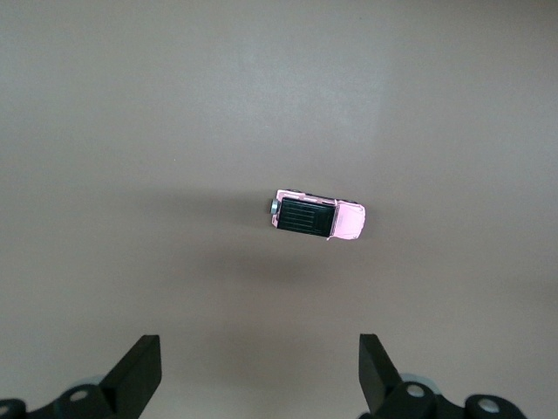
Do you have the pink jeep toy in sight? (yes/no)
Yes.
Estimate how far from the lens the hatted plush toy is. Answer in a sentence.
I don't see a hatted plush toy.
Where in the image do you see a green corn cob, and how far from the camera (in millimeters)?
This photo doesn't show any green corn cob.
